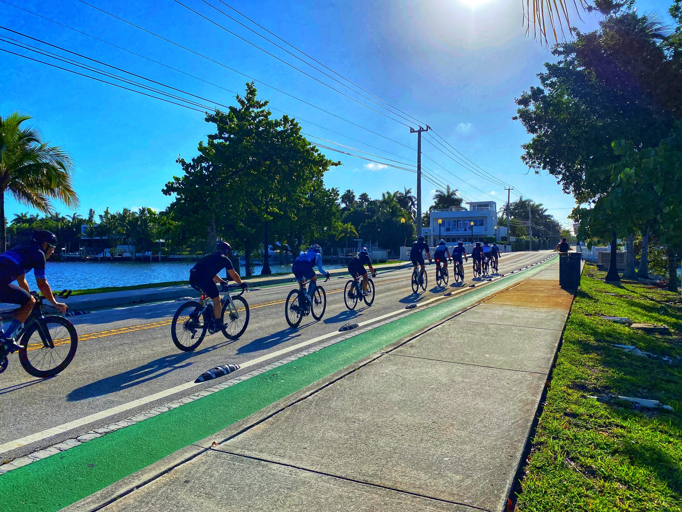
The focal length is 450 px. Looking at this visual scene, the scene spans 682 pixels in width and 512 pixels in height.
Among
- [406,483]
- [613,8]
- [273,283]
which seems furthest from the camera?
[273,283]

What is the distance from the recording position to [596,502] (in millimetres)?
2861

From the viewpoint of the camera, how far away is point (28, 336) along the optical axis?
18.9 ft

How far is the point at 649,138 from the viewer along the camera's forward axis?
13328 millimetres

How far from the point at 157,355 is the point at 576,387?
236 inches

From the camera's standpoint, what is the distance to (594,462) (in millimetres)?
3395

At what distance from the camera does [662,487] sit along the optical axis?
9.96 feet

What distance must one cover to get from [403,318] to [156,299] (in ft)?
30.9

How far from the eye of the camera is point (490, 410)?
440cm

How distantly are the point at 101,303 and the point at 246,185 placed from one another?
1341 cm

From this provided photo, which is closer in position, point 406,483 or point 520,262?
point 406,483

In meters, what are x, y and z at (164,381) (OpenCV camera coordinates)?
(-2.28, 1.62, 5.80)

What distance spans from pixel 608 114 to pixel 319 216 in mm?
28766

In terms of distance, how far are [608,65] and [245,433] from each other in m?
14.7

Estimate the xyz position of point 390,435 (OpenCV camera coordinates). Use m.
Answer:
(0.42, 1.54, 3.85)

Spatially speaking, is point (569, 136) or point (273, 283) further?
point (273, 283)

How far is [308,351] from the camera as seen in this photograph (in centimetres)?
736

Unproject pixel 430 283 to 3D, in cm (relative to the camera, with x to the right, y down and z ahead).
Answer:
(403, 126, 2023)

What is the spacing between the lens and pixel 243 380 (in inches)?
228

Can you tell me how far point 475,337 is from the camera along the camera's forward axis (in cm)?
784

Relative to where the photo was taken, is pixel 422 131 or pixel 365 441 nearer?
pixel 365 441

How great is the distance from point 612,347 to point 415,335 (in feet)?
10.8

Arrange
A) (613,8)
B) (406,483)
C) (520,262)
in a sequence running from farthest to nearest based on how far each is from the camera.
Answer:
(520,262)
(613,8)
(406,483)
